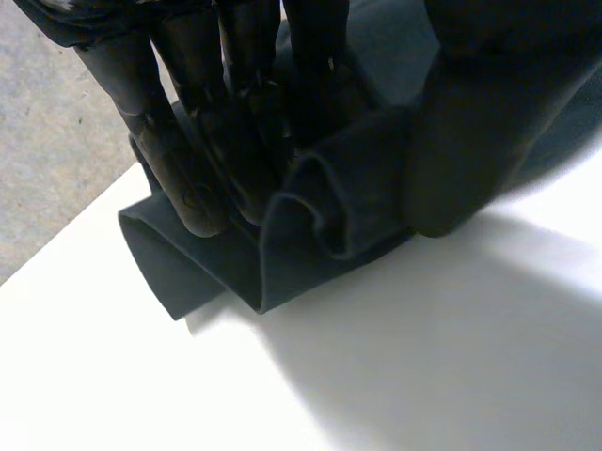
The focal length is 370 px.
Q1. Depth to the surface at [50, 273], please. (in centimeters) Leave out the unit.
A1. 48.7

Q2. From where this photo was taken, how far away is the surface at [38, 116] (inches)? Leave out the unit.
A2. 21.4

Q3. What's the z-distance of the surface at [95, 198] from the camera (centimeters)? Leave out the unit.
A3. 60.7

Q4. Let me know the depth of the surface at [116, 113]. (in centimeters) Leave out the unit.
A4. 59.1

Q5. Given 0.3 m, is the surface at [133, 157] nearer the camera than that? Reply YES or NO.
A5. NO

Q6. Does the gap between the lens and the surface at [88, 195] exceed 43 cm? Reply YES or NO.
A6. YES

